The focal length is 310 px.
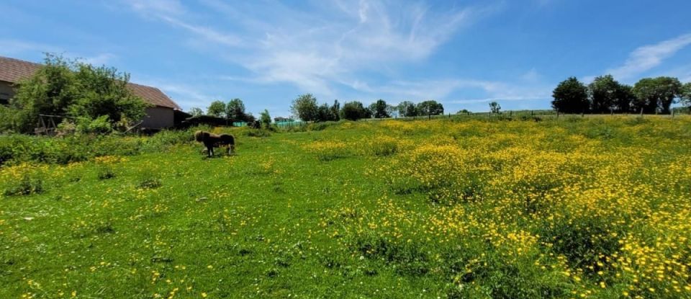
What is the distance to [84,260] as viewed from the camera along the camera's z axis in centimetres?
674

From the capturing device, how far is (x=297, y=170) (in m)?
16.2

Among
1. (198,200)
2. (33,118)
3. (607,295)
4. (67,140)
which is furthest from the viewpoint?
(33,118)

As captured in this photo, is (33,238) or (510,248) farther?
(33,238)

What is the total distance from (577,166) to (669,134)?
18.6m

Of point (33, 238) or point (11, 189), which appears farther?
point (11, 189)

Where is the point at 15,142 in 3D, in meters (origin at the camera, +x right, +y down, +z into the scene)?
(-18.49, -0.40, 17.64)

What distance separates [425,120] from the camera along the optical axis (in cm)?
4975

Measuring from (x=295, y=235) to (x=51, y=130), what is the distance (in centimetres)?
2991

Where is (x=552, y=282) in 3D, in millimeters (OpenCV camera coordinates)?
(3521, 2266, 5355)

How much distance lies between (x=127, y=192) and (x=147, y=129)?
31262 millimetres

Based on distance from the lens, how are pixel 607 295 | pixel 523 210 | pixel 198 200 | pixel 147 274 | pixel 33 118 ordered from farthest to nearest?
pixel 33 118 → pixel 198 200 → pixel 523 210 → pixel 147 274 → pixel 607 295

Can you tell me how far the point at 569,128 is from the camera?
3039cm

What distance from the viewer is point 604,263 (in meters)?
6.21

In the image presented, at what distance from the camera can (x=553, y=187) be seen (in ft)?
35.8

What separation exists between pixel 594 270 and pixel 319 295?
539 cm

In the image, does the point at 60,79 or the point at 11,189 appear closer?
the point at 11,189

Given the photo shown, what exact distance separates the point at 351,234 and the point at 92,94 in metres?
32.5

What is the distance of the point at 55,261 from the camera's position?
21.7 ft

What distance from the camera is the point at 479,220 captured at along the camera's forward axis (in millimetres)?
8609

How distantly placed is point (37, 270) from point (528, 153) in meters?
19.4

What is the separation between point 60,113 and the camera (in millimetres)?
30625

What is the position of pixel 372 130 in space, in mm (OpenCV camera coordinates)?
(3178, -2203, 37062)
